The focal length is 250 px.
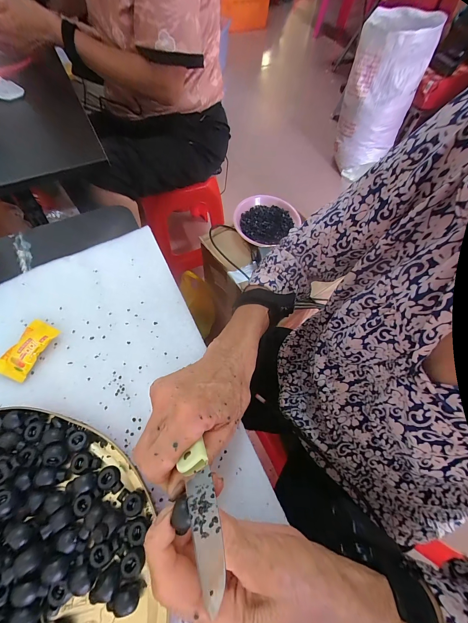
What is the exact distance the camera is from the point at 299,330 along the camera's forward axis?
1.492ft

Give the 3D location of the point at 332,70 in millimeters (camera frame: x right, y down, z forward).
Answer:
(797, -1945, 2057)

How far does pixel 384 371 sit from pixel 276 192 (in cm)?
200.9

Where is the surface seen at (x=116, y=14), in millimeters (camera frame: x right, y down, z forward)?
(-237, -596, 510)

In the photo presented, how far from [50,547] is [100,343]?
166 millimetres

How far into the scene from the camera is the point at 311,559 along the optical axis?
15.9cm

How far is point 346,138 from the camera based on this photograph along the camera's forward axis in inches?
55.47

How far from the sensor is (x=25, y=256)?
1.100ft

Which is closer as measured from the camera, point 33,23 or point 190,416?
point 190,416

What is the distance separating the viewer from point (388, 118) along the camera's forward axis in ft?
4.184

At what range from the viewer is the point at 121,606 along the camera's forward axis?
17.8cm

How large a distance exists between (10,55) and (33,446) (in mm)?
900

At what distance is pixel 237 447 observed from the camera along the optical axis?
9.50 inches

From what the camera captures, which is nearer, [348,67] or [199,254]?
[199,254]

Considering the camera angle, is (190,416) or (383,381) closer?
(190,416)

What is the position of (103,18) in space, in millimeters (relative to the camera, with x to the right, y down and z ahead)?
(-288, -644, 558)

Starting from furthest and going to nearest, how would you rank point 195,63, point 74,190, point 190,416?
1. point 195,63
2. point 74,190
3. point 190,416

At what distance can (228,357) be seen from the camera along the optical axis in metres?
0.239

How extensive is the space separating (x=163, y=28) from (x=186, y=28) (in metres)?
0.042

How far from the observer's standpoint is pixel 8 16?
49.1cm

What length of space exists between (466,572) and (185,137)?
2.925ft

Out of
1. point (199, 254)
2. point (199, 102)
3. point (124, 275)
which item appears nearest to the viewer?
point (124, 275)

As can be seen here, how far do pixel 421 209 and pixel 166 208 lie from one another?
838 mm
